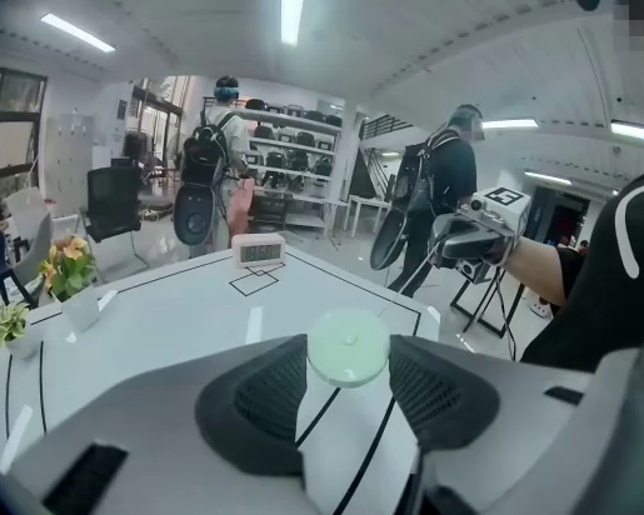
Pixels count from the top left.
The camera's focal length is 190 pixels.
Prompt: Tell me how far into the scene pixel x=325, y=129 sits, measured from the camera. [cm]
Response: The depth is 276.1 cm.

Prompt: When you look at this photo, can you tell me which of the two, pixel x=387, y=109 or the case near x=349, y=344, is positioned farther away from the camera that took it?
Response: The farther one is pixel x=387, y=109.

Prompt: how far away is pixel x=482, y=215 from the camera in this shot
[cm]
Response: About 22.8 cm from the camera.

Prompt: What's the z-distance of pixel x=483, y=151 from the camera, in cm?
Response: Somewhere near 264.3 cm.

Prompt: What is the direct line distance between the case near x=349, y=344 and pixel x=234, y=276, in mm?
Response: Roughly 414 mm.

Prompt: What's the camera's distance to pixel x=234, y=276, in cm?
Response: I'd estimate 44.8 cm.

